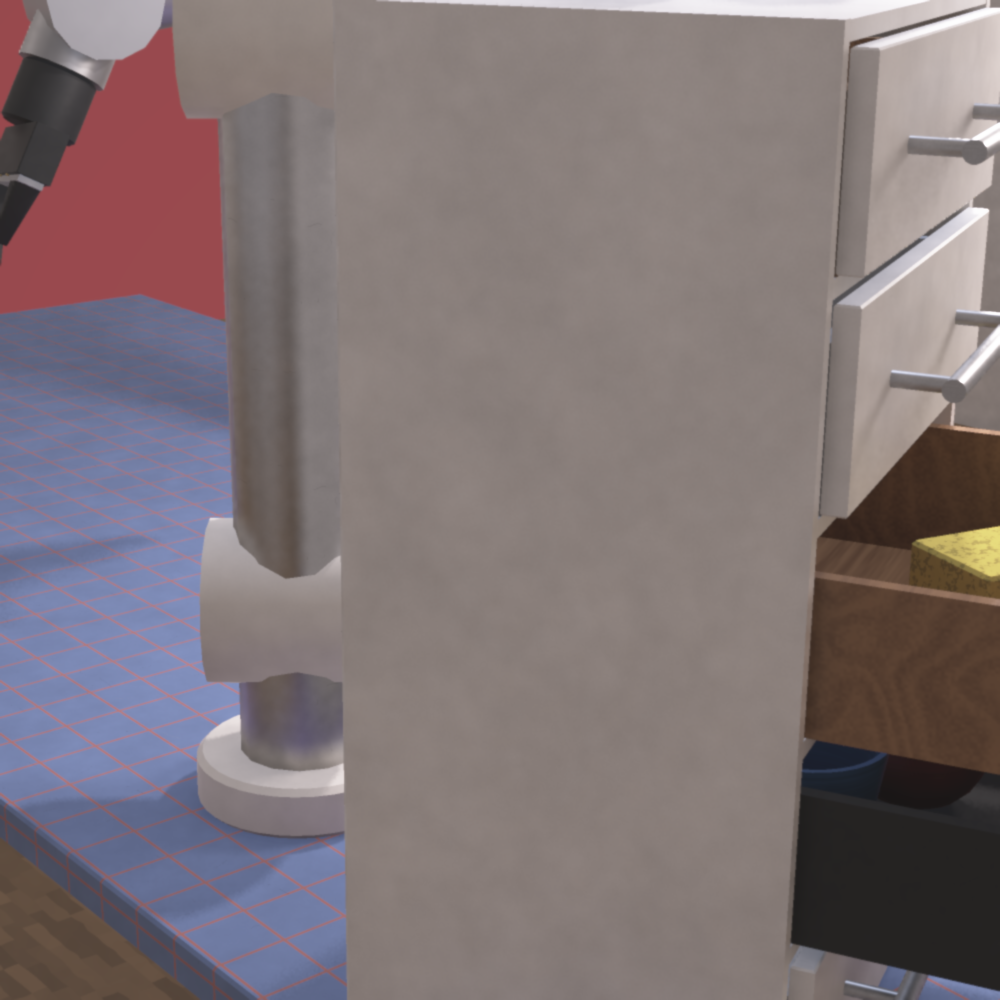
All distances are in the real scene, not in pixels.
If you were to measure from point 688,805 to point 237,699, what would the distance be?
620mm

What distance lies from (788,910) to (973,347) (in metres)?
0.35

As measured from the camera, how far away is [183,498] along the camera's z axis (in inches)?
74.71

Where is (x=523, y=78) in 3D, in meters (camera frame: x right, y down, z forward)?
(0.010, -0.179, 0.822)

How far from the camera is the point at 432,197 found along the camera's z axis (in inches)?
33.65

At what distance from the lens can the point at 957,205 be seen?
0.96 metres

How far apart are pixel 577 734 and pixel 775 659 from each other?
0.350 ft

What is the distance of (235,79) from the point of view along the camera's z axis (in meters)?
1.09

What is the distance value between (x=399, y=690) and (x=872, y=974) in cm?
31.3

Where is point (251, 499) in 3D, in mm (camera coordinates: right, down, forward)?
(-153, 0, 1197)

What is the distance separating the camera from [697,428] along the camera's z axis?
83.3 centimetres

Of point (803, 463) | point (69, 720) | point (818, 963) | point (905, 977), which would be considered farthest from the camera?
point (69, 720)

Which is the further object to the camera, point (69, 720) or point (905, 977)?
point (69, 720)

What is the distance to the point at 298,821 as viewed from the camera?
4.022 feet

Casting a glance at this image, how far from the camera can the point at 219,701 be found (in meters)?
1.44

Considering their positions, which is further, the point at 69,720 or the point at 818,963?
the point at 69,720

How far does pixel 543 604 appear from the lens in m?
0.89

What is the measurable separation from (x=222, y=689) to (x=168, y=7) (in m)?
0.60

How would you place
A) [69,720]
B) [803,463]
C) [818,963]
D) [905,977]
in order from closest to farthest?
1. [803,463]
2. [818,963]
3. [905,977]
4. [69,720]

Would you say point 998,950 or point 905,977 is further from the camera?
point 905,977

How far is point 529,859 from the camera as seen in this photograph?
93.1cm

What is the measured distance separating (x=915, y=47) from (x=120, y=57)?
0.96m

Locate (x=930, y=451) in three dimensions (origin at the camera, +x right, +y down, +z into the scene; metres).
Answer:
(0.241, -0.027, 1.085)
